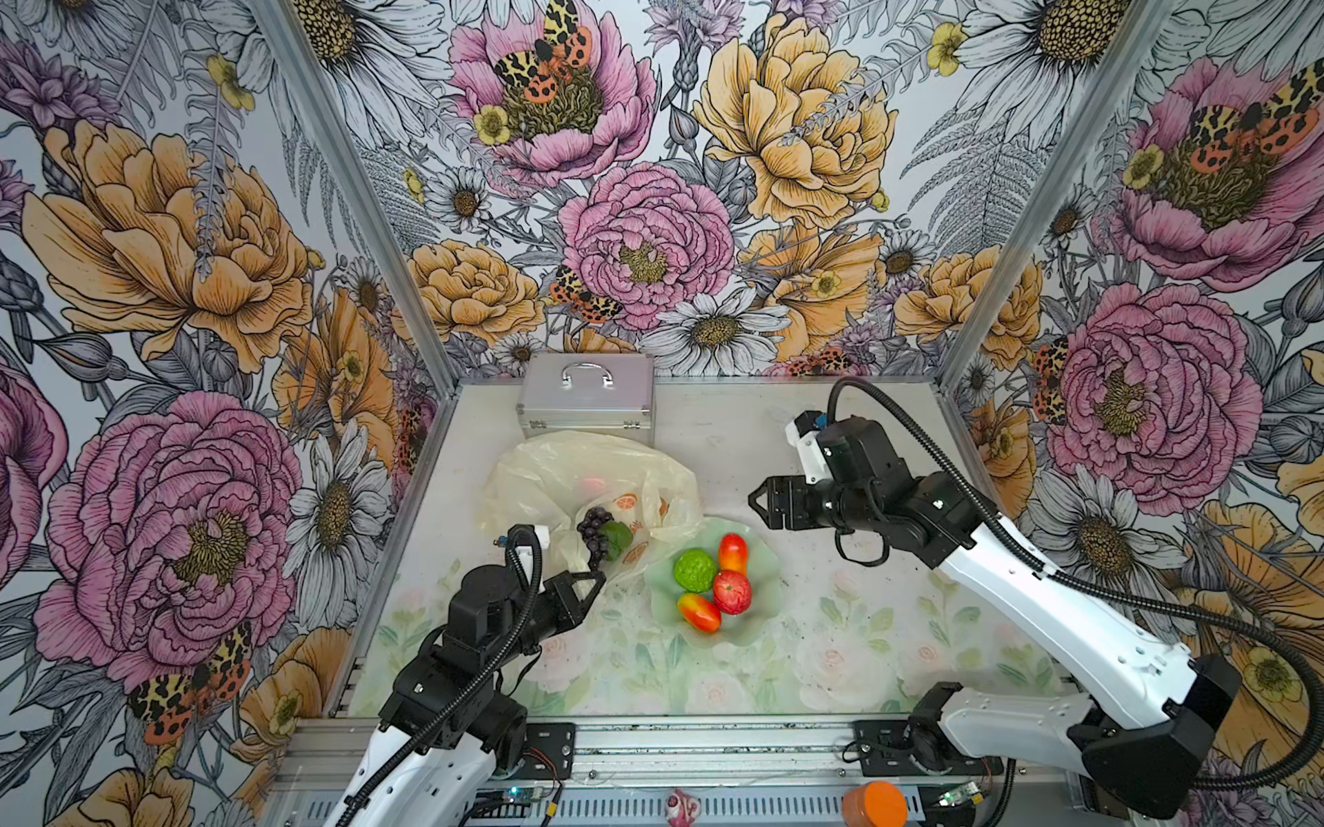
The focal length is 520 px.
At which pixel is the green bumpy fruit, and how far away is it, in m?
(694, 569), 0.873 m
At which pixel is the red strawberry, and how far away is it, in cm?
(733, 593), 84.3 cm
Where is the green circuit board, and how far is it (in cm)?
(958, 793), 72.3 cm
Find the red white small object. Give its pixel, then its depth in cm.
(681, 809), 66.8 cm
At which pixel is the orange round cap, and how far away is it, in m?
(876, 803), 0.624 m
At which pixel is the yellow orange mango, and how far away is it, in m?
(700, 612), 0.839 m
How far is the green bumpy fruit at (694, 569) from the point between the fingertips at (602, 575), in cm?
19.0
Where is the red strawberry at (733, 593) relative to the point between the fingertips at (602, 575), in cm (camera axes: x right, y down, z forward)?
19.6, 5.8, 10.3
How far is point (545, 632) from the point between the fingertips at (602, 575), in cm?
12.5
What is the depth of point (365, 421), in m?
0.955
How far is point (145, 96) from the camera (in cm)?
56.2
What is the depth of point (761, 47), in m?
0.790
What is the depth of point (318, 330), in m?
0.830
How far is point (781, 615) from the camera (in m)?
0.874
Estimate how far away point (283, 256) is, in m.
0.759
